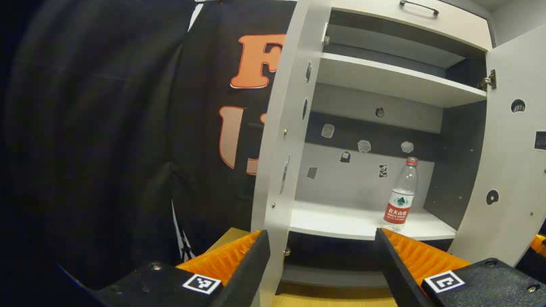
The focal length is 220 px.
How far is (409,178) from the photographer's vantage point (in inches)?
17.53

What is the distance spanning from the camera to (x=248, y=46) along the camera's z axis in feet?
2.989

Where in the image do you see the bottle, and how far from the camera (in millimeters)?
[400, 194], 445 millimeters

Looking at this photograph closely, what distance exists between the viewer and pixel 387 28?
442 mm

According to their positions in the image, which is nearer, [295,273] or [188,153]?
[295,273]

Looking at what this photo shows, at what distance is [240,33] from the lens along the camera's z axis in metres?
0.919

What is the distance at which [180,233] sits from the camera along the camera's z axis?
3.364ft

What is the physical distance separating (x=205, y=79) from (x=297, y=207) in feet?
2.582

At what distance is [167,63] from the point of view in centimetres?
85.6

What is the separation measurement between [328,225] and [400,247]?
0.446 m

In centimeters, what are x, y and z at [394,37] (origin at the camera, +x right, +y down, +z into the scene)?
(34.8, -39.6, 48.1)

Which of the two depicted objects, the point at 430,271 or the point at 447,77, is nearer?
the point at 430,271

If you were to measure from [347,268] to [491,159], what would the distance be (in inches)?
21.66

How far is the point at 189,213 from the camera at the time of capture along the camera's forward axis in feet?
3.332

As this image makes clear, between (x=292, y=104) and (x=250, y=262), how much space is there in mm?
197

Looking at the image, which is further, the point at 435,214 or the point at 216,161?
the point at 216,161

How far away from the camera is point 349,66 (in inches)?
18.89

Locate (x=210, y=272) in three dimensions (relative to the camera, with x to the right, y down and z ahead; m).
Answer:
(-0.038, 0.073, 0.097)
